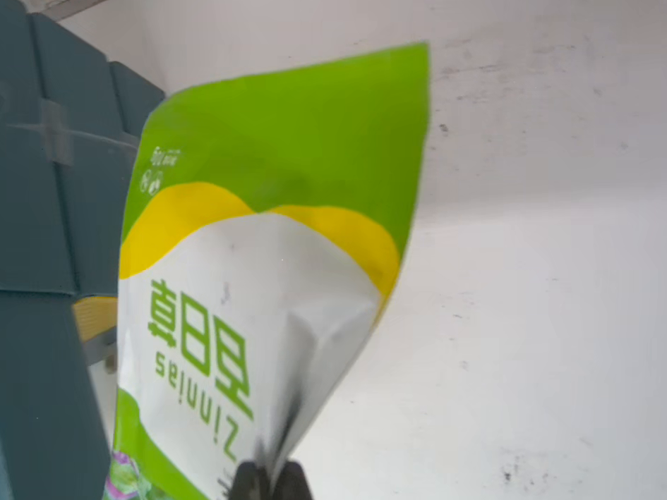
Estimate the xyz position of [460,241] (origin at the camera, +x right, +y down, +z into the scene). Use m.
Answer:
(0.081, -0.006, 0.334)

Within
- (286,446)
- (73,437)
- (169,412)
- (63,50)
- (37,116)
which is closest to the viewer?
(286,446)

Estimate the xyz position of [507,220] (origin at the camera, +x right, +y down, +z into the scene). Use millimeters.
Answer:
(108, -19, 327)

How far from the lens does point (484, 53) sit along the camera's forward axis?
0.345 m

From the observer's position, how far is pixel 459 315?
330 millimetres

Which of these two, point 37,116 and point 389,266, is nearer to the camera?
point 389,266

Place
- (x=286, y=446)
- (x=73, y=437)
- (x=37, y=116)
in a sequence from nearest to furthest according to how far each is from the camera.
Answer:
(x=286, y=446) < (x=73, y=437) < (x=37, y=116)

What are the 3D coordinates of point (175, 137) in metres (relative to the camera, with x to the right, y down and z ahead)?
(-0.047, -0.031, 0.133)

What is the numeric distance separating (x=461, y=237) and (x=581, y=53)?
0.132m

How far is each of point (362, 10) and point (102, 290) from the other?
0.924 feet

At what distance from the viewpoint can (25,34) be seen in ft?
0.886

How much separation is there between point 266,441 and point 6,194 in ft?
0.670

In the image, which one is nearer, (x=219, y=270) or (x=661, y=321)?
(x=219, y=270)

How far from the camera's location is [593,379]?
30.6 cm

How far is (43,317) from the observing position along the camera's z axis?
8.69 inches

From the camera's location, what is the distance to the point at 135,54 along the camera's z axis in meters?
0.456

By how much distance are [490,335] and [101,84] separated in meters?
0.314

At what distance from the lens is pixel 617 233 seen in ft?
1.014

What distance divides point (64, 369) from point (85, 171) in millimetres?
117

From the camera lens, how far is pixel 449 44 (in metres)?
0.353

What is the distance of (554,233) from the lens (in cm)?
31.8

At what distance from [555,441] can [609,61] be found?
21.8 centimetres

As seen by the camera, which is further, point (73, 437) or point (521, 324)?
point (521, 324)
